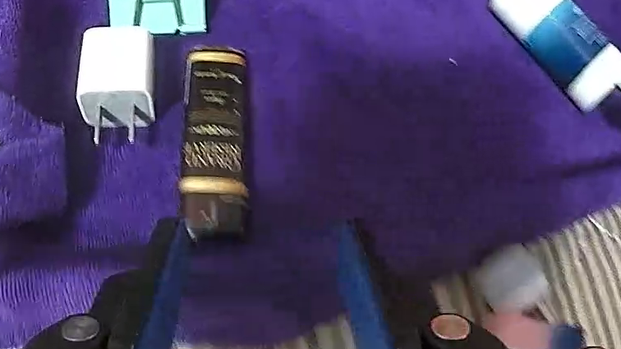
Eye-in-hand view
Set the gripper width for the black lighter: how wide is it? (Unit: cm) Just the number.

2

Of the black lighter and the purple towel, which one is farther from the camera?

purple towel

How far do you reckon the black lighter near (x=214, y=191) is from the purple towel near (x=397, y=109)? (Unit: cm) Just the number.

9

